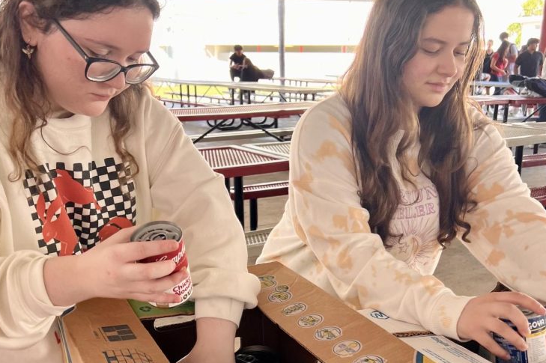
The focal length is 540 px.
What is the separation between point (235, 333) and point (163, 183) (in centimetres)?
33

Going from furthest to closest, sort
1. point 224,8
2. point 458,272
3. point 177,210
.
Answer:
point 224,8, point 458,272, point 177,210

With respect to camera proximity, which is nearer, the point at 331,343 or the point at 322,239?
the point at 331,343

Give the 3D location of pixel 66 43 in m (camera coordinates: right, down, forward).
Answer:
(-0.32, -0.21, 0.83)

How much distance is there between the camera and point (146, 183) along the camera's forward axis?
1.06 m

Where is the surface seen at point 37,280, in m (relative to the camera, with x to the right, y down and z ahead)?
(-0.31, 0.13, 0.71)

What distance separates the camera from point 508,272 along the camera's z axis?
4.16 feet

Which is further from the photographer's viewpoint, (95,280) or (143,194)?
(143,194)

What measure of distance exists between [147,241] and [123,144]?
0.42 metres

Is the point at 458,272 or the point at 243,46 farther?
the point at 243,46

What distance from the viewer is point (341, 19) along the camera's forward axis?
49.9 ft

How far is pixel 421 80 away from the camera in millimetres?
1313

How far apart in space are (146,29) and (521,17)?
1805cm

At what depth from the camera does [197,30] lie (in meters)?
13.5

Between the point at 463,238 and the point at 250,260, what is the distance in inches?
68.5

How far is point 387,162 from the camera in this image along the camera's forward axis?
4.35 ft

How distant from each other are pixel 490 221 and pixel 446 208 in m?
0.11

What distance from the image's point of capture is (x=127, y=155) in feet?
3.36

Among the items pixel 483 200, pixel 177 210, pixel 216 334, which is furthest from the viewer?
pixel 483 200

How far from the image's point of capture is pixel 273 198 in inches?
185

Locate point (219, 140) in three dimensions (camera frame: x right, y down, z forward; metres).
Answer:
(-0.61, -0.47, 6.16)

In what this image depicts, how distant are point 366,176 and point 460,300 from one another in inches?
16.3

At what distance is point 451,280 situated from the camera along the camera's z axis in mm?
3038
